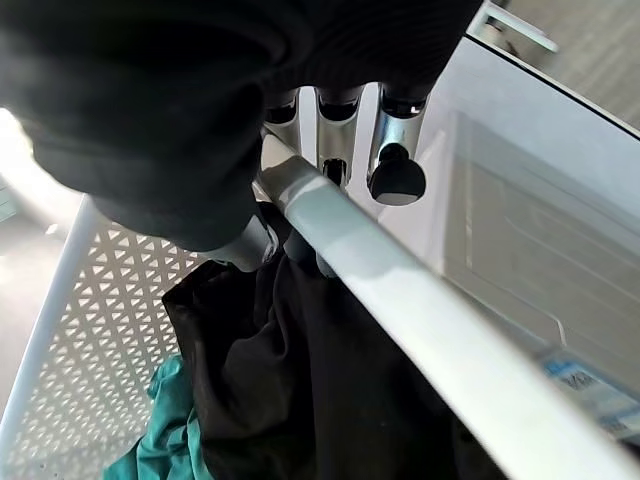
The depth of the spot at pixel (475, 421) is 7.5 cm.
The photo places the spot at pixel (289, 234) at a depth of 11.6 cm.
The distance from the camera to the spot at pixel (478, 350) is 8.0 cm.
